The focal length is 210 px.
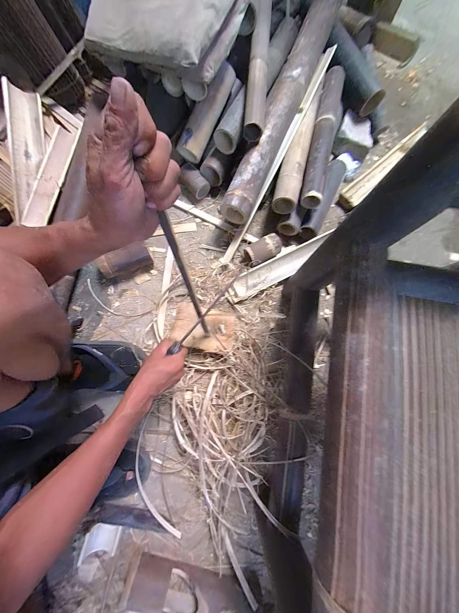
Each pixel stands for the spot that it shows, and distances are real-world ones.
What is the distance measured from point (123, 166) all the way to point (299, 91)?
683mm

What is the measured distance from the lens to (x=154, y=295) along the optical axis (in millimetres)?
619

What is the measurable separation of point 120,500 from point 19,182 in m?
0.828

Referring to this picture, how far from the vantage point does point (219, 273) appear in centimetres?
63.9

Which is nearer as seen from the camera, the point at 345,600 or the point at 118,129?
the point at 118,129

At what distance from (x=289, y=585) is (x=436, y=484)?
484 millimetres

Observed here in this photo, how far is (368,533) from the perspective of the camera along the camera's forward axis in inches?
9.11

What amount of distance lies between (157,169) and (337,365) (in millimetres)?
316

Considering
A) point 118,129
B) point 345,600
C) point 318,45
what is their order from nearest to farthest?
point 118,129, point 345,600, point 318,45

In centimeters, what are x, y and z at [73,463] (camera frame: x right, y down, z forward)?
(-22.0, 22.1, 29.7)

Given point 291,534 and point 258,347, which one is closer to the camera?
point 291,534

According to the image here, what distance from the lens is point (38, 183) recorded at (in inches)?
20.84

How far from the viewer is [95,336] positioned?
0.579 meters

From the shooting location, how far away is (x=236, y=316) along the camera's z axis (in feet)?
2.043

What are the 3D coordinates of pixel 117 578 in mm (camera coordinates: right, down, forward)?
(-256, 622, 483)

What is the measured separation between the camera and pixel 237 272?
622mm

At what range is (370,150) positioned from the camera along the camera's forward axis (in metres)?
0.702

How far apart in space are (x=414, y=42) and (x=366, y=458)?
3.660 ft

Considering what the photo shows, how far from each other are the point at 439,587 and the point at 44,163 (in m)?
1.054

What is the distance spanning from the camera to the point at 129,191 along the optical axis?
0.189m

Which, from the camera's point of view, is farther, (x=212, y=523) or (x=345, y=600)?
(x=212, y=523)

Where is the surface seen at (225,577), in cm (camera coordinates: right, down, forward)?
(-0.9, 62.9, 49.1)

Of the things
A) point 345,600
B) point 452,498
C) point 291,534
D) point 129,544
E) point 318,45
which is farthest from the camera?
point 318,45
